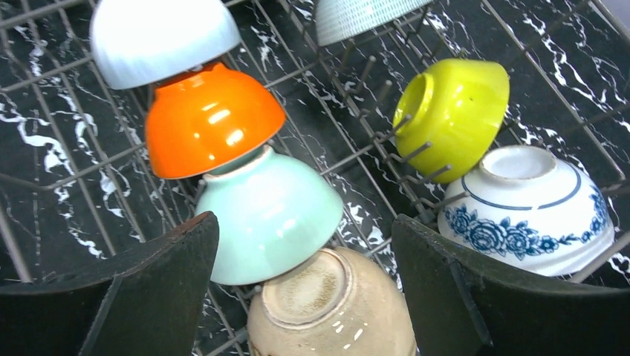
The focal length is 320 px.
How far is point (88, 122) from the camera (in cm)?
33.3
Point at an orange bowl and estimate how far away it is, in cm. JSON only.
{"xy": [215, 116], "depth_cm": 22.3}
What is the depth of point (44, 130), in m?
0.326
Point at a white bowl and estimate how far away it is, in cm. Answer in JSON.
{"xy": [154, 37], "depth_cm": 22.2}
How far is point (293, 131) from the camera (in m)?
0.362
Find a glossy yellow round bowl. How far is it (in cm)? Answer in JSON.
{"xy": [455, 96], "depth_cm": 24.1}
